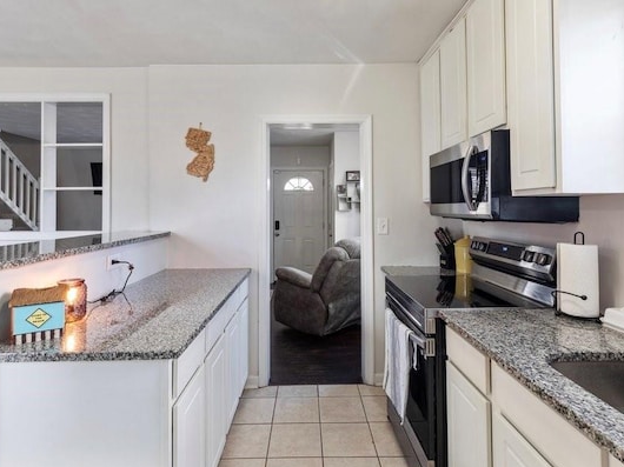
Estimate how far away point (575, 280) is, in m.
1.402
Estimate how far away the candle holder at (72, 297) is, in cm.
145.3
